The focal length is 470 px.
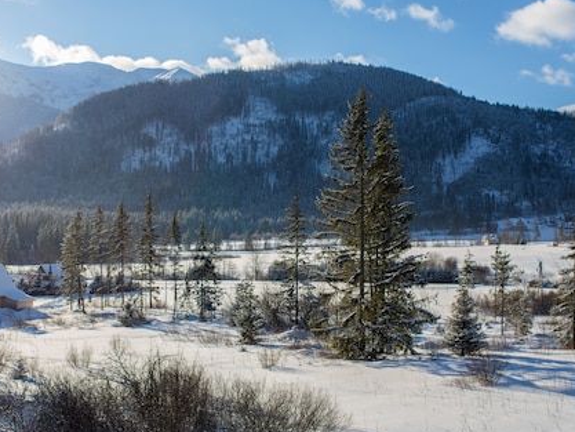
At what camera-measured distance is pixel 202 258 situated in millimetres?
51587

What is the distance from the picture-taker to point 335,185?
763 inches

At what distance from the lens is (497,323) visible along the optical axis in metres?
54.8

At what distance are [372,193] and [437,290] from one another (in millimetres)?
59459

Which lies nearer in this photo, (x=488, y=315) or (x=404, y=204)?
(x=404, y=204)

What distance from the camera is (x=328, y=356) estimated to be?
16.5 m

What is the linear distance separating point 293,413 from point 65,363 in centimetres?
1165

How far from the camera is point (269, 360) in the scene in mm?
14441

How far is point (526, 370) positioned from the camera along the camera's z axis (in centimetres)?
1155

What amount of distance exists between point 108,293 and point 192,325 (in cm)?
3103

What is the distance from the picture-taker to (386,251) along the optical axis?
59.4 ft

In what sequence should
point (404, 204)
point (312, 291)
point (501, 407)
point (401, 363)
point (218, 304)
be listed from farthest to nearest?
point (218, 304)
point (312, 291)
point (404, 204)
point (401, 363)
point (501, 407)

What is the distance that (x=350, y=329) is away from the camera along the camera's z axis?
52.7 ft

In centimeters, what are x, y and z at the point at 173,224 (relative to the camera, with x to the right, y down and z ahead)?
(-1317, 101, 5356)

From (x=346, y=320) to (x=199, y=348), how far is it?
7.40 m

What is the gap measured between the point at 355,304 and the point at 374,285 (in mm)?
1028

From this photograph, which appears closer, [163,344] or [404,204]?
[404,204]

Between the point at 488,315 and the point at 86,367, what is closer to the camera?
the point at 86,367

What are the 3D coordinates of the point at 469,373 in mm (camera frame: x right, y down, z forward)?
(4418, 3838, 11465)

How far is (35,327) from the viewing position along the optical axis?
1480 inches

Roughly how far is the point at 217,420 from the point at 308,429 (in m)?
1.43

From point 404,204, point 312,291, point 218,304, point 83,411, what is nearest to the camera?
point 83,411

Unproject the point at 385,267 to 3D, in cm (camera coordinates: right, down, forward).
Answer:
(364, 193, 1766)
